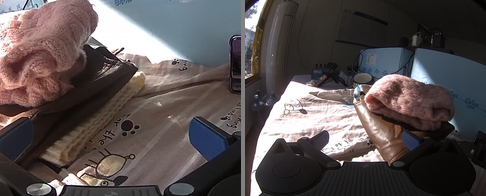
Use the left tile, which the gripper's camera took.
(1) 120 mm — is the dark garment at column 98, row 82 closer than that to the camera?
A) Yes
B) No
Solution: B
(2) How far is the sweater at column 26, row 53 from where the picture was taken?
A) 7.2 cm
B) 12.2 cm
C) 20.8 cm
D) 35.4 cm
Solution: C
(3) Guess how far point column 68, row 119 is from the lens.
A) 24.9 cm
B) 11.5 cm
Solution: A
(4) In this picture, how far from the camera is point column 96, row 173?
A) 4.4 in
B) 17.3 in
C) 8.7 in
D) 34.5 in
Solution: C
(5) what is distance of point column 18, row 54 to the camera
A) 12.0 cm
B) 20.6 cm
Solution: B
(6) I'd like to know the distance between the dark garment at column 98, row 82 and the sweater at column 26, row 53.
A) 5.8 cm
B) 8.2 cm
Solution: B
